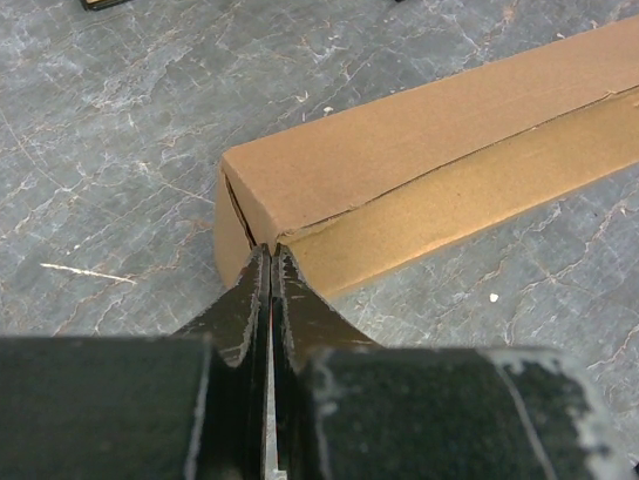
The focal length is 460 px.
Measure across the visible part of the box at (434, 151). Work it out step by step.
Real size ≈ 6.7 cm
Edges: (414, 89), (463, 237)
Size in pixels = √((463 − 414)² + (237 − 89)²) = 156 px
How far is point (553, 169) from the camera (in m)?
0.19
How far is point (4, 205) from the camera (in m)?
0.33
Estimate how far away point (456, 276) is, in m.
0.36
